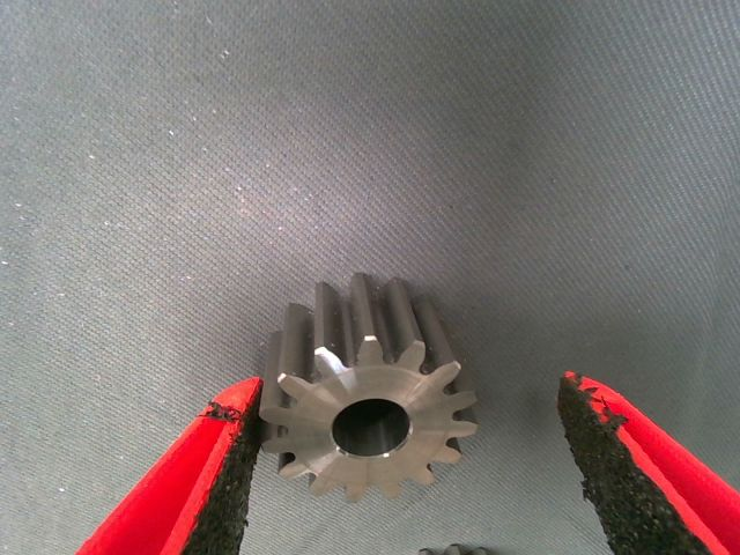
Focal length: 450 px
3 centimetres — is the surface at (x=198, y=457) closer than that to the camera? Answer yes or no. no
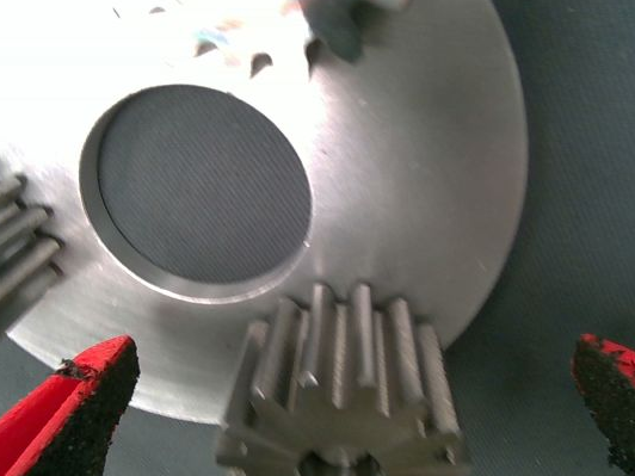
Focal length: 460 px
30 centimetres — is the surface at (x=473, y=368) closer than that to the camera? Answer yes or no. yes
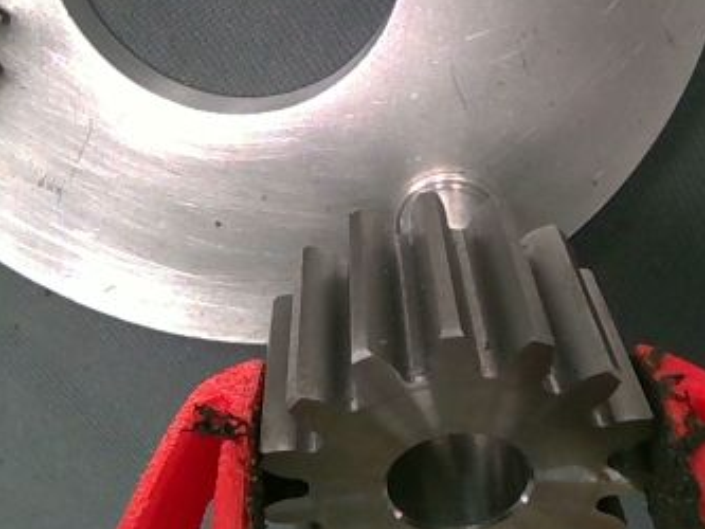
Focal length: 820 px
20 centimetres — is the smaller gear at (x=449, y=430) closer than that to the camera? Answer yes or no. yes
